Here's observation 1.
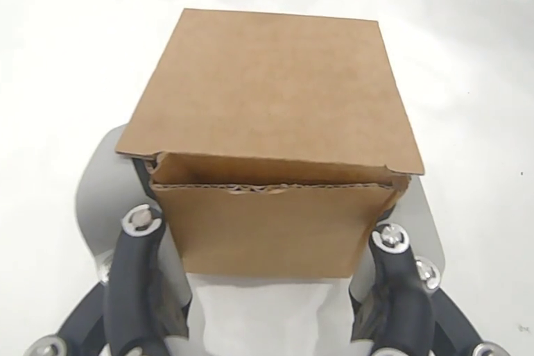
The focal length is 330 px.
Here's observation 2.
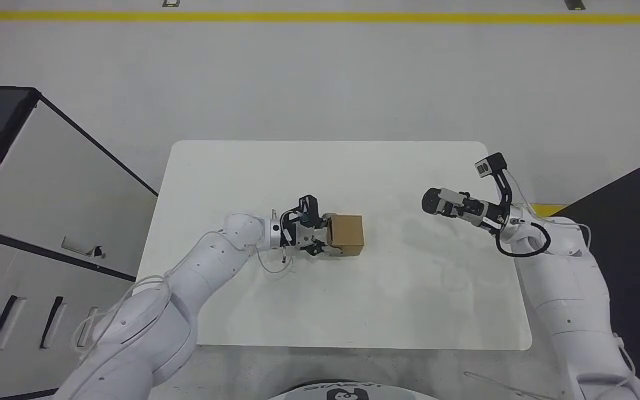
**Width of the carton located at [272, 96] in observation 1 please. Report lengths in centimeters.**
8.4 cm

